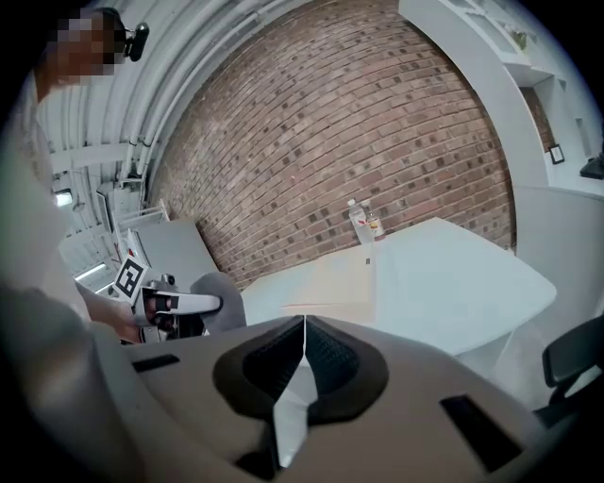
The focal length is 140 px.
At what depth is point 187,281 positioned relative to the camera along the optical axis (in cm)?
91.2

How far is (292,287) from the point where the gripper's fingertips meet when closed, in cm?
55.9

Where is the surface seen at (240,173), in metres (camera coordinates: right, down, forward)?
(-0.432, -0.485, 0.860)

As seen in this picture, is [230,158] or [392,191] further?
[230,158]

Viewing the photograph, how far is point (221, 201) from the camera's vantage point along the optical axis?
0.998 m

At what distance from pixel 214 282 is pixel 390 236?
0.698m

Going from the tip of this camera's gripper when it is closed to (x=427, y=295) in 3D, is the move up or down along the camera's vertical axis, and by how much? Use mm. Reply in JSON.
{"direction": "down", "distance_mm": 56}

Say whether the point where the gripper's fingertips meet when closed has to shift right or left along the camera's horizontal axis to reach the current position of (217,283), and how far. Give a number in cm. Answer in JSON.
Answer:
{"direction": "left", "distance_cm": 13.6}

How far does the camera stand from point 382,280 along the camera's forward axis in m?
0.375

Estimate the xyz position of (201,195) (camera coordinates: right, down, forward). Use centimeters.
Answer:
(-90.5, -43.1, 106.4)

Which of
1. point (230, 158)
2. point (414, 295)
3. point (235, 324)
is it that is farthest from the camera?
point (230, 158)

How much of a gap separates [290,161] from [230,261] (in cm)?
95.3

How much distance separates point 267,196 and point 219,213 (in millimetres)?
504

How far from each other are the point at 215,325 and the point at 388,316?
1.057ft

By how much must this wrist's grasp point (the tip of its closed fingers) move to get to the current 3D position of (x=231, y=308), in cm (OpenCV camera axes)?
(-10.8, 4.8, 9.5)

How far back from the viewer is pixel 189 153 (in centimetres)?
97.2

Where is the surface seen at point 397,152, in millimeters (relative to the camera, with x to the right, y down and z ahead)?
(442, -435, 531)

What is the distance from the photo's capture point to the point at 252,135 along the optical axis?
741mm

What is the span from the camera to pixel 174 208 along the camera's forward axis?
51.70 inches

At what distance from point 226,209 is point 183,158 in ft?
2.671

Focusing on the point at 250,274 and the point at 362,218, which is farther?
the point at 250,274

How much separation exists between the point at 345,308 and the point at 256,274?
0.963 m

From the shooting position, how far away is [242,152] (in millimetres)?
803

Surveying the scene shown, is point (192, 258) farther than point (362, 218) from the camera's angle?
Yes

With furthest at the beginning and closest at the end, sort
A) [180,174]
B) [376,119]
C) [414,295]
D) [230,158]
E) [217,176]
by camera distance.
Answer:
[180,174], [217,176], [230,158], [376,119], [414,295]

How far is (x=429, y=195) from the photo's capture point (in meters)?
0.536

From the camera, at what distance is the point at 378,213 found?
2.159 ft
